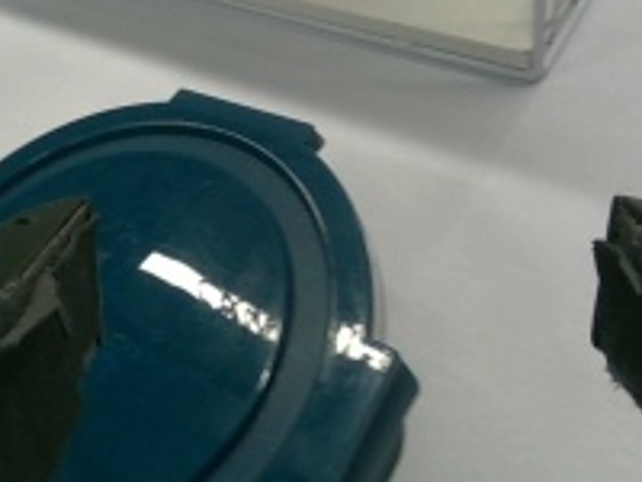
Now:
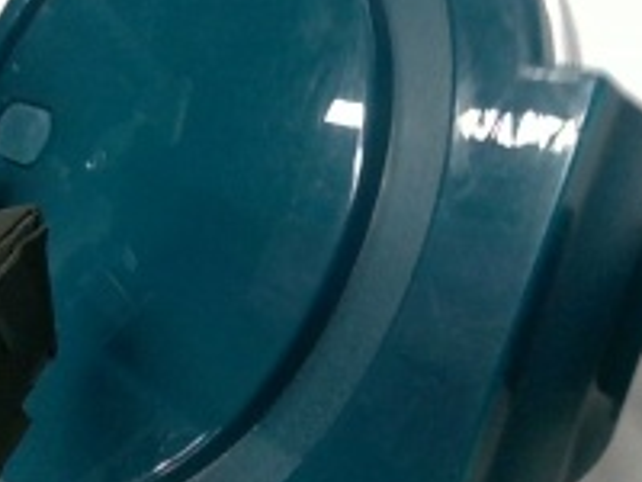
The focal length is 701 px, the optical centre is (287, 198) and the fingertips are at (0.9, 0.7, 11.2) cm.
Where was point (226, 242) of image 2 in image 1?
[172, 389]
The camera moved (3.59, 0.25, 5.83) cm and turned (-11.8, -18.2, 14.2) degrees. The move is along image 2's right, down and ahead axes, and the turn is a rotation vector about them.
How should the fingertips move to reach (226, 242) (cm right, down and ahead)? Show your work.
Match in image 1: (172, 389)
Lens distortion: small
Corrected for the turn = (172, 389) rotated by (11.8, 18.2, -14.2) degrees = (427, 235)
Shift in x = 427 - 226 = 201 px
Pixels from centre = 427 - 287 = 140 px
Depth = (focal length * move right - pixels from centre * move ahead) / shift = (701 * 3.59 - 140 * 5.83) / 201 = (2516.59 - 816.2) / 201 = 1700.39 / 201 = 8.5 cm
Right of the camera = (x - centre x) * depth / focal length = (226 - 287) * 8.5 / 701 = -0.7 cm
Down from the camera = (y - centre y) * depth / focal length = (242 - 198) * 8.5 / 701 = 0.5 cm
From the fingertips = (right, down, depth) - fingertips = (-0.7, 0.5, 8.5) - (0.9, 0.7, 11.2) = (-1.6, -0.2, -2.7) cm
Between the fingers? maybe
